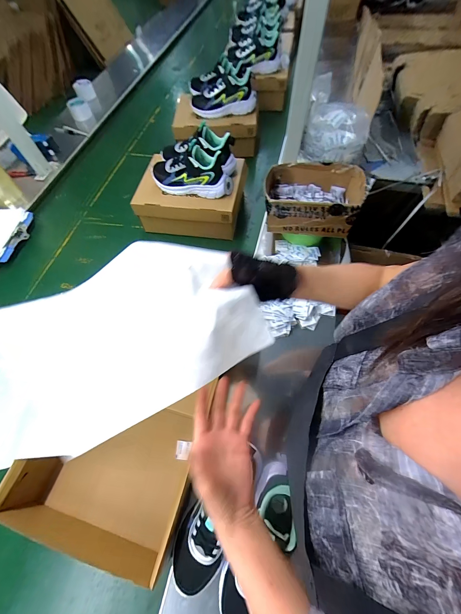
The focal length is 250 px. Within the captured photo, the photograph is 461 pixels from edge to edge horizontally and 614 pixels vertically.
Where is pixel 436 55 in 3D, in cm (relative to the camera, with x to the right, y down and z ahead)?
(88.6, -107.9, 113.7)

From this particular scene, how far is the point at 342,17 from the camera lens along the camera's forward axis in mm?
1802

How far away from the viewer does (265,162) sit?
1141 mm

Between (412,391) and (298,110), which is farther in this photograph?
(298,110)

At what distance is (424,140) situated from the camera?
936mm

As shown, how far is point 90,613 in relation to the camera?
39.2 cm

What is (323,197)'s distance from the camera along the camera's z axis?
739 mm

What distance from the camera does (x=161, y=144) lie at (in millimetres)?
1218

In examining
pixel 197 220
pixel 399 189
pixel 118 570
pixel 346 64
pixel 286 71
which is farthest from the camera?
pixel 346 64

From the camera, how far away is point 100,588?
15.97 inches

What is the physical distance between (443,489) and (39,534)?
0.545 m

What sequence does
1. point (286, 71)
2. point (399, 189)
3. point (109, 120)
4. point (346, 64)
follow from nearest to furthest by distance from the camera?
1. point (399, 189)
2. point (109, 120)
3. point (286, 71)
4. point (346, 64)

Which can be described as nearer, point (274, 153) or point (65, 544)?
point (65, 544)

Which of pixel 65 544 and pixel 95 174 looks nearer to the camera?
pixel 65 544

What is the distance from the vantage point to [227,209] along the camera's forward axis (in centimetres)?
71.0

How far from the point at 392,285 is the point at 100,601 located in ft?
2.237

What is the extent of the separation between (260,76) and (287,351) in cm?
121.0

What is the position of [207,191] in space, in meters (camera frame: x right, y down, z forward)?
(-0.068, -0.326, 0.719)

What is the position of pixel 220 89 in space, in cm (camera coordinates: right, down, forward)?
(-3.7, -76.5, 90.9)

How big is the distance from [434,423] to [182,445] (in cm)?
48.2

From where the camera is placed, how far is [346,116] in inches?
23.91

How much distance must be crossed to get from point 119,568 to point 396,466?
44.4cm

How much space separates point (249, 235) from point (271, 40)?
0.989m
